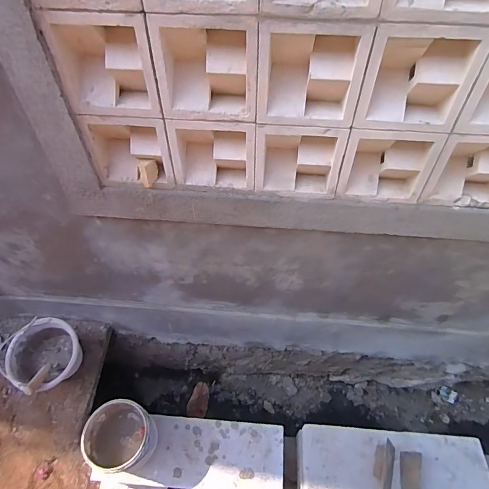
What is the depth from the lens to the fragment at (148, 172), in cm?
91.3
